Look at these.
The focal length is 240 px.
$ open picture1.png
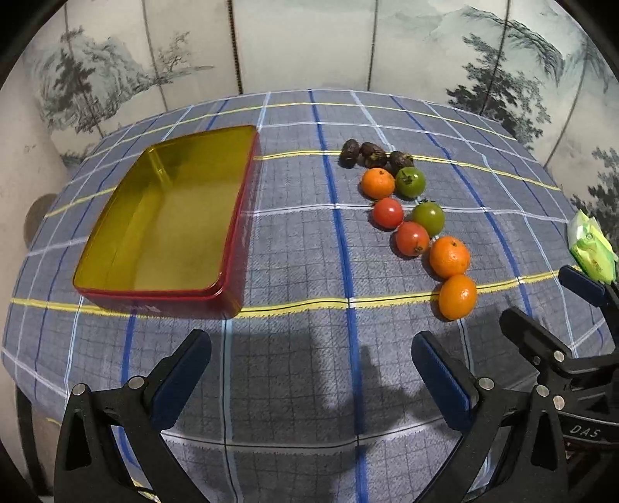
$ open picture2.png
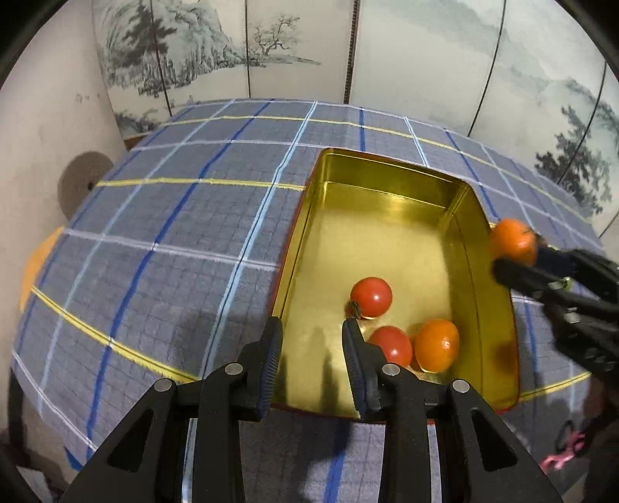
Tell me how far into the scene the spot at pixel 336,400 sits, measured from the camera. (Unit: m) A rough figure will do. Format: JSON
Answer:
{"result_m": 0.14}
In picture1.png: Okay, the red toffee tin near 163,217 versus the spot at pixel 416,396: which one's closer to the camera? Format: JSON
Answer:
{"result": "spot at pixel 416,396"}
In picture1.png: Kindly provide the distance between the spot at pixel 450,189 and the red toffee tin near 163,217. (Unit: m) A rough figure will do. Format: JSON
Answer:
{"result_m": 0.38}
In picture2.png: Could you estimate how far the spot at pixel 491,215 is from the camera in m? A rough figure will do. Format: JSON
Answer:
{"result_m": 0.26}
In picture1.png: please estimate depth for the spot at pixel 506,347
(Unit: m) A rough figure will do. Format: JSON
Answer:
{"result_m": 0.16}
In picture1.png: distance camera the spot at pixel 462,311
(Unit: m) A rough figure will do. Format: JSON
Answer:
{"result_m": 0.16}
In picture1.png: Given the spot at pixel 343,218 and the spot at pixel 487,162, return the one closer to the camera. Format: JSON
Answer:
{"result": "spot at pixel 343,218"}
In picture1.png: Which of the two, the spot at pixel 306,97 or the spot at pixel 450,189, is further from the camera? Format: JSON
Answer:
{"result": "spot at pixel 306,97"}
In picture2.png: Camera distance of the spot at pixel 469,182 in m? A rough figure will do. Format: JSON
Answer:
{"result_m": 0.31}
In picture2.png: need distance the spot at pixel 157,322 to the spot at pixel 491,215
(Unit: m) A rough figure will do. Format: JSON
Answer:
{"result_m": 0.42}
